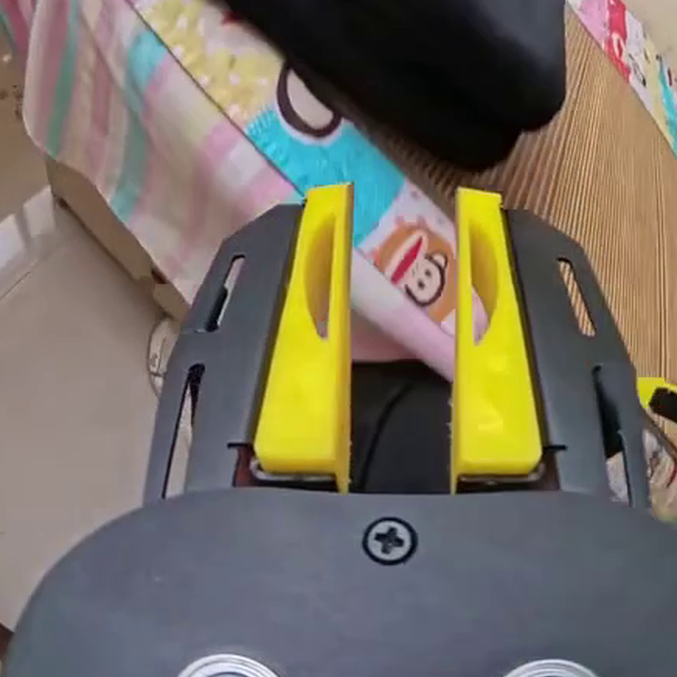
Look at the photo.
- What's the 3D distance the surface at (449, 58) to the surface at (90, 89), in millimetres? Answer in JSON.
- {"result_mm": 334}
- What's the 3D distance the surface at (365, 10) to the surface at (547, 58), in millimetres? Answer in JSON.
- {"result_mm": 149}
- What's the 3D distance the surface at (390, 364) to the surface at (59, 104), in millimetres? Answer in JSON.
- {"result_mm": 427}
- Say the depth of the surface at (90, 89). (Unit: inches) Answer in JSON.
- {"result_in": 13.3}
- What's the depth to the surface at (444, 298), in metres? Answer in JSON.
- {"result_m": 0.331}
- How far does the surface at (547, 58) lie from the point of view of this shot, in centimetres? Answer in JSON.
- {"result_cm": 26.1}
